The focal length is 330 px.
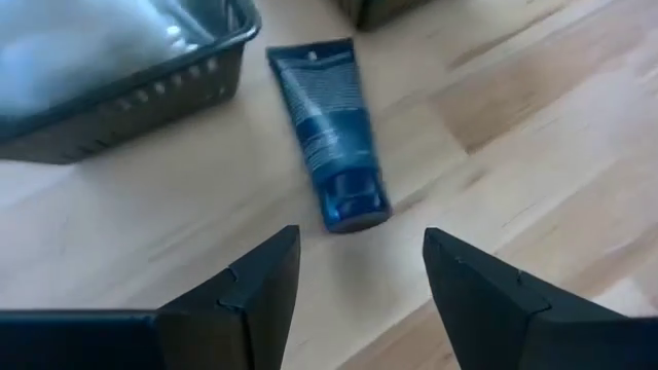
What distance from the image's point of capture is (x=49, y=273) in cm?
13.9

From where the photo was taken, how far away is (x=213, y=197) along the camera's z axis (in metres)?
0.153

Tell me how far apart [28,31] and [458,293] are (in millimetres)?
140

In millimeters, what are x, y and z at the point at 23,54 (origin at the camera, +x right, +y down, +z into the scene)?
(-92, -40, 99)

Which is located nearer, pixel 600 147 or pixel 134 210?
pixel 134 210

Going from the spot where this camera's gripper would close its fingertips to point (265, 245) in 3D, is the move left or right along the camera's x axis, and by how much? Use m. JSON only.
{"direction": "left", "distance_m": 0.027}

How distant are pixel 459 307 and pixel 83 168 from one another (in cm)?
16.6

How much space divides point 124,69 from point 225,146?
0.054m

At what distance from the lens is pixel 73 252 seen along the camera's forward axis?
0.142m

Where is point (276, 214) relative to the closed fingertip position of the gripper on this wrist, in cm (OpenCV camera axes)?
(-3.6, -0.7, 4.5)

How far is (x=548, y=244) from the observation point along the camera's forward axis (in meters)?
0.162

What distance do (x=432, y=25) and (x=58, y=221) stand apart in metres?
0.212

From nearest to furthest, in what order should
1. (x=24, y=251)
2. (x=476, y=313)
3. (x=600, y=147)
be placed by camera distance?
1. (x=476, y=313)
2. (x=24, y=251)
3. (x=600, y=147)

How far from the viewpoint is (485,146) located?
0.565ft

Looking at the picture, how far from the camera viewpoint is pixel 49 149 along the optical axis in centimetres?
12.4

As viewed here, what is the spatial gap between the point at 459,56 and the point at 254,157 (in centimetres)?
12.5

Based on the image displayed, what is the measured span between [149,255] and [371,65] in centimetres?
14.3

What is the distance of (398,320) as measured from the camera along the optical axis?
14.7cm

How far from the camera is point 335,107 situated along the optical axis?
15.2cm

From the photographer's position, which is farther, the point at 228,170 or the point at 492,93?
the point at 492,93

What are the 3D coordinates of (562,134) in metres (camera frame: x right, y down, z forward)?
(0.125, -0.029, 0.178)

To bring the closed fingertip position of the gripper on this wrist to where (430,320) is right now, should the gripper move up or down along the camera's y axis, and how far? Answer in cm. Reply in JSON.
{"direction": "down", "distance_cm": 4.0}

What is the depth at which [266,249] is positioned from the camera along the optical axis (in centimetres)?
8.6

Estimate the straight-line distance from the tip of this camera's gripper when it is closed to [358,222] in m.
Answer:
0.027

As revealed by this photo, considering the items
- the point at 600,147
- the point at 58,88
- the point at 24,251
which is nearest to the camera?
the point at 58,88

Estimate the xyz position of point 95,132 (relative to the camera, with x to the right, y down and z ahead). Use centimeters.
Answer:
(-9.3, -2.2, 12.9)

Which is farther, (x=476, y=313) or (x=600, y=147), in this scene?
(x=600, y=147)
